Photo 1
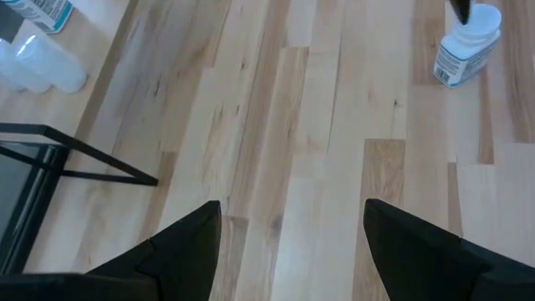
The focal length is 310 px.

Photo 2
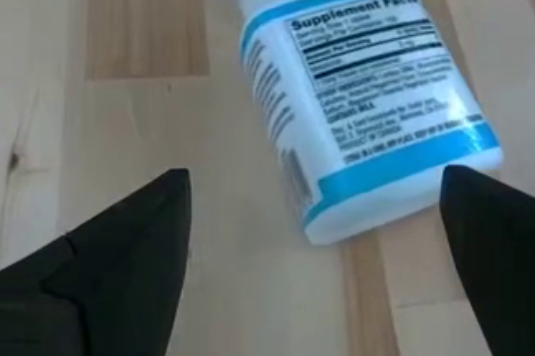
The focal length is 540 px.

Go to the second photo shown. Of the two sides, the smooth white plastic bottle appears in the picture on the right.
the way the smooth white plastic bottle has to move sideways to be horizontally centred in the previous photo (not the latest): right.
